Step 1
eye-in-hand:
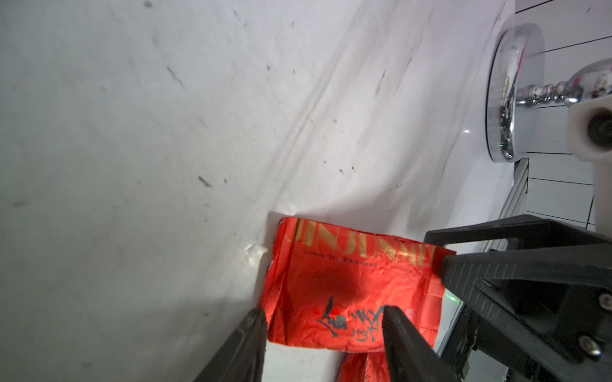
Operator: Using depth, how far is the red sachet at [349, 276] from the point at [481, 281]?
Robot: 7.4 centimeters
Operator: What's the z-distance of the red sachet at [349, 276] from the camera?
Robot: 9.8 centimeters
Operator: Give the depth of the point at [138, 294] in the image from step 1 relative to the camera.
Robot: 7.0 centimeters
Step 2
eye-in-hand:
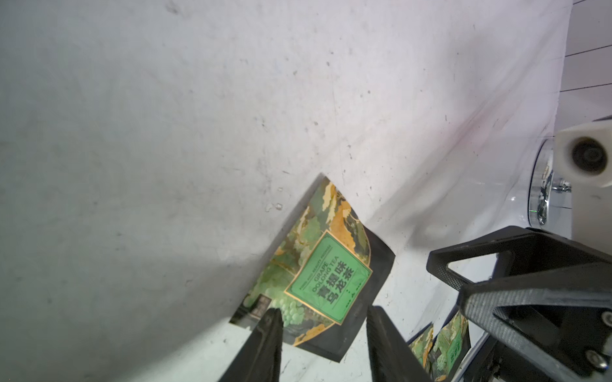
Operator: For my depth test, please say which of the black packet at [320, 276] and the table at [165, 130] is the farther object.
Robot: The black packet
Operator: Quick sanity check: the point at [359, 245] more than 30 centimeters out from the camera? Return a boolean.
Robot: False
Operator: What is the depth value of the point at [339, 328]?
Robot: 13.9 centimeters
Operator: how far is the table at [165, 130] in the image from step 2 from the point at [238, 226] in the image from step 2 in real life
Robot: 4.3 centimeters
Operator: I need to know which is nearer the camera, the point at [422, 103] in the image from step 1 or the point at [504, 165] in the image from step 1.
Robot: The point at [422, 103] in the image from step 1
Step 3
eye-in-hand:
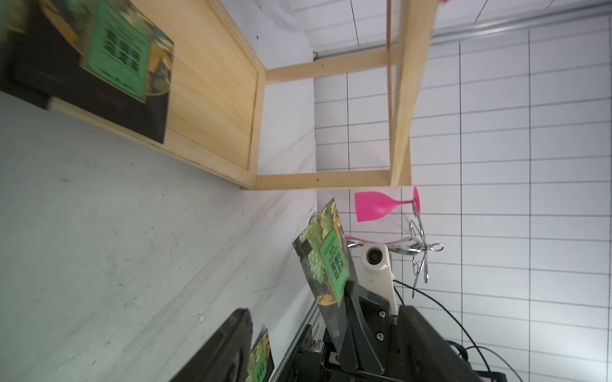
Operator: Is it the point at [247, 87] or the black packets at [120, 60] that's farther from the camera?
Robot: The point at [247, 87]
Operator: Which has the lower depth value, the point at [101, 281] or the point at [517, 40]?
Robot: The point at [101, 281]
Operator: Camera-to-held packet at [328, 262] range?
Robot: 15.5 centimeters
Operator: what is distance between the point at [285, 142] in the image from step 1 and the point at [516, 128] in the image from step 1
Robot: 28.6 centimeters
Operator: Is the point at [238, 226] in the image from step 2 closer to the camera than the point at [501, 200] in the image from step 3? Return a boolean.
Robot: True
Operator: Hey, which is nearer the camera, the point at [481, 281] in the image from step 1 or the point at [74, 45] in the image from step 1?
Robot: The point at [74, 45] in the image from step 1
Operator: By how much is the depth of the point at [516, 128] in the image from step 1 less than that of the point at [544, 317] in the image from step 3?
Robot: 31.9 centimeters
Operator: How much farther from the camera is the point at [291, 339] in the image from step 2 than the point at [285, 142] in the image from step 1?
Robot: 2.9 centimeters
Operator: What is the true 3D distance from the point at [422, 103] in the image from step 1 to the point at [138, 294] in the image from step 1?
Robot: 17.6 centimeters
